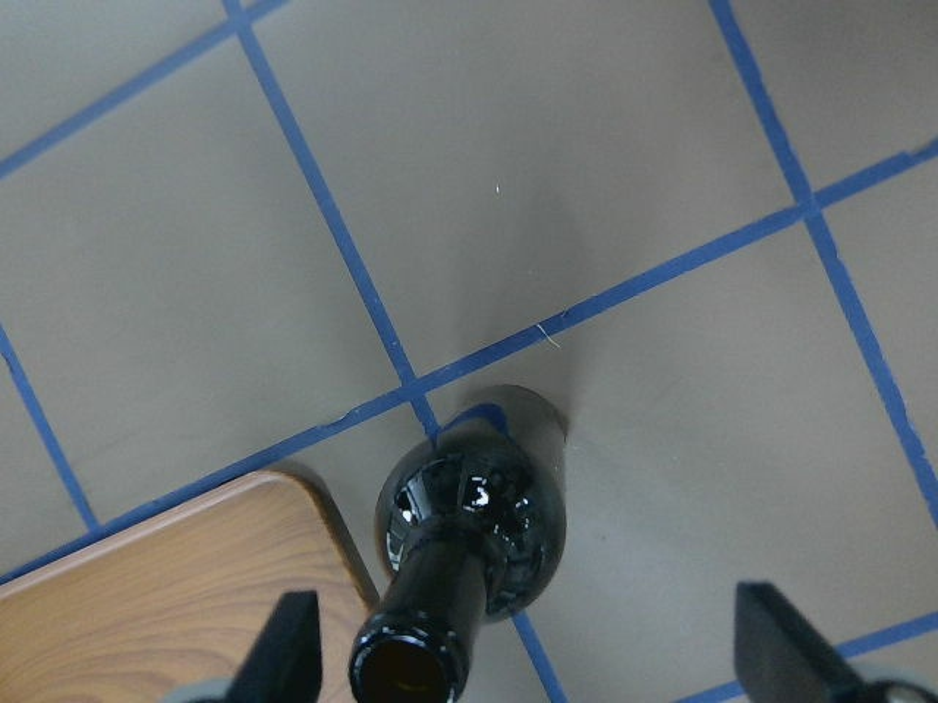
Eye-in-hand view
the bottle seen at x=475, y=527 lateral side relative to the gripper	left
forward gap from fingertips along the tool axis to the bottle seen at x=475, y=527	6.8 centimetres
